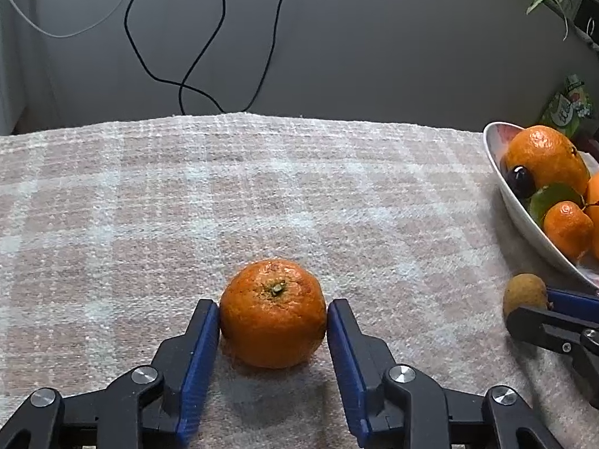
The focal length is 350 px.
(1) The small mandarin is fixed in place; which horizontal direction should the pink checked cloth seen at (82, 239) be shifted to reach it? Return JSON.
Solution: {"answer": "right"}
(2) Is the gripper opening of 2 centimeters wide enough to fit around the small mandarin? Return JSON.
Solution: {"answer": false}
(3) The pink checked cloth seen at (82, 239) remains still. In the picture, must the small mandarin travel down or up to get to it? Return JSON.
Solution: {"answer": "up"}
